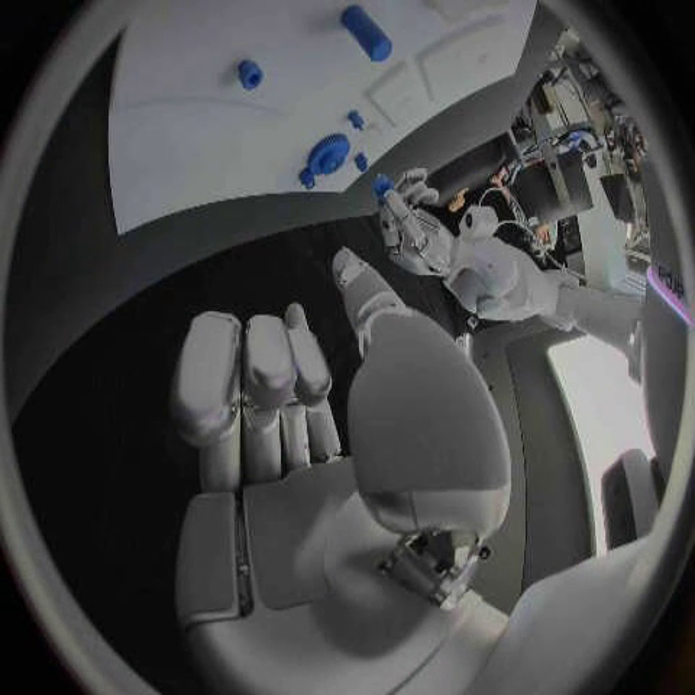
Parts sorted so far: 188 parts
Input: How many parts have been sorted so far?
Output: 188 parts
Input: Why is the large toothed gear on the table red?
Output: It is blue, not red.
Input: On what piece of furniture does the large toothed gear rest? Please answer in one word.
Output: Table
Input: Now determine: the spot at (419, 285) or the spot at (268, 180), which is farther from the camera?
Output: spot at (419, 285)
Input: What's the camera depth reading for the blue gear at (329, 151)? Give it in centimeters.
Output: 19.6
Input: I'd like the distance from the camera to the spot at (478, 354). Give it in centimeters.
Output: 214.3
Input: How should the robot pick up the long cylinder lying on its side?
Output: It should grip the cylinder gently across its curved sides so that it does not roll away.
